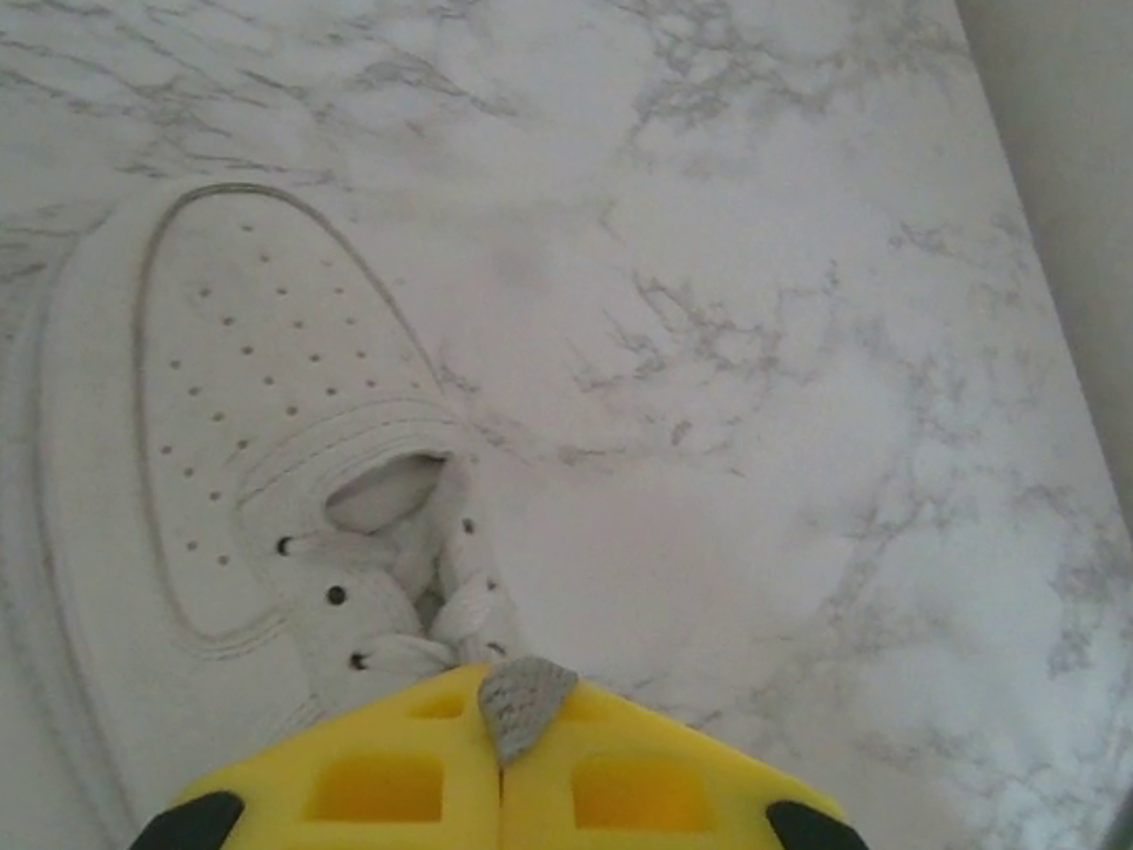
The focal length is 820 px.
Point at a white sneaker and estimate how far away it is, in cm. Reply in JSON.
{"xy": [244, 548], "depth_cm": 15.5}
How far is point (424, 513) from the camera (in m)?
0.16
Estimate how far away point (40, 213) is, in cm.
19.9
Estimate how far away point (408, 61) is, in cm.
27.4
